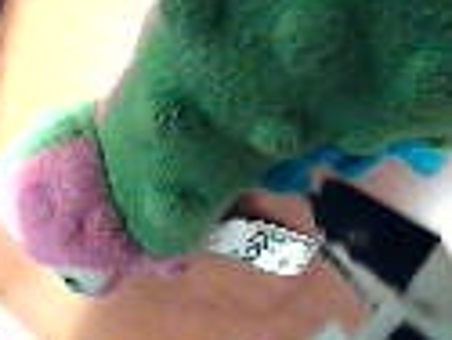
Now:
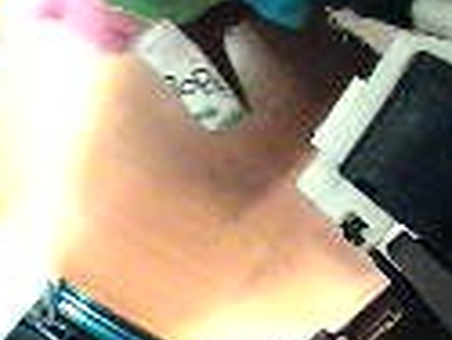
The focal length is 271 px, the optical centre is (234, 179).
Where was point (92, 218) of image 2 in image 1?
[97, 320]
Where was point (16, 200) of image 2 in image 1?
[24, 291]
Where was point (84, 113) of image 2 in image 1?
hidden
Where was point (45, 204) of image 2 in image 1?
[52, 300]
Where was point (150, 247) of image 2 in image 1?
out of view
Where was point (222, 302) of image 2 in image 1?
out of view
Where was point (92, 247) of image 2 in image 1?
out of view
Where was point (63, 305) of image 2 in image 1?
out of view
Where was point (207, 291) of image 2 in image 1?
out of view
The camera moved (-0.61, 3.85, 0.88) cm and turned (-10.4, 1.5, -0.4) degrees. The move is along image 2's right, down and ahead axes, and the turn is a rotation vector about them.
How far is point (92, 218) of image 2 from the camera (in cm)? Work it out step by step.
Same point in image 1: (97, 320)
Lens distortion: too large to triangulate
Estimated depth ≈ 15.6 cm
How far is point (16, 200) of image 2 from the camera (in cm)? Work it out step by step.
Same point in image 1: (24, 291)
Lens distortion: too large to triangulate
Estimated depth ≈ 16.4 cm
